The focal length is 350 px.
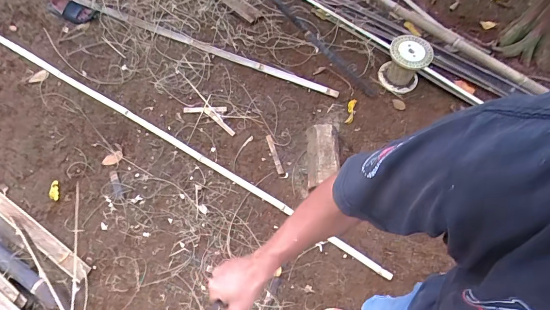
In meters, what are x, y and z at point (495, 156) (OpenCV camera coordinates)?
(0.141, 0.001, 0.224)

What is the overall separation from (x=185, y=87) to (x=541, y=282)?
167.5 centimetres

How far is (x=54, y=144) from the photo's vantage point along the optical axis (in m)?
1.59

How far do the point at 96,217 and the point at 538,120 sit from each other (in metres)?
1.57

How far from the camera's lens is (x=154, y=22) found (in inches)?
75.35

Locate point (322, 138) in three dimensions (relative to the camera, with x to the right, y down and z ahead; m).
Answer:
(0.201, -0.071, 1.472)

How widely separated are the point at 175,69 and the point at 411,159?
64.80 inches

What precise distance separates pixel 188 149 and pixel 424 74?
3.645ft

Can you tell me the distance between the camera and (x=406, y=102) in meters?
1.63

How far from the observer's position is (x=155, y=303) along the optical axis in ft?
4.37

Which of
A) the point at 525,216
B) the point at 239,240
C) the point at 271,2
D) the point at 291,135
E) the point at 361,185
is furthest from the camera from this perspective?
the point at 271,2

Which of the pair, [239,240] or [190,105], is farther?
[190,105]

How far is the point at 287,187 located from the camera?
1526 millimetres

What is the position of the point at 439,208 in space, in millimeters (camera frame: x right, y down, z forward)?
(127, 41, 269)

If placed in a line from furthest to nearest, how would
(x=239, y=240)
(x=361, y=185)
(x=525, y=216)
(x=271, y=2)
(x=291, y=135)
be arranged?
(x=271, y=2), (x=291, y=135), (x=239, y=240), (x=361, y=185), (x=525, y=216)

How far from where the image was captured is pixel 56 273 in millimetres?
1355

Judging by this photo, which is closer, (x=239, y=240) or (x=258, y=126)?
(x=239, y=240)

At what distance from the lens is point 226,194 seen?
150.2cm

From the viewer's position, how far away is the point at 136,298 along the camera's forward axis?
4.404ft

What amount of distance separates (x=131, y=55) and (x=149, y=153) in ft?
1.97

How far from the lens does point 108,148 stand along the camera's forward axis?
5.239 ft

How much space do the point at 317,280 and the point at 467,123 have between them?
4.018 feet
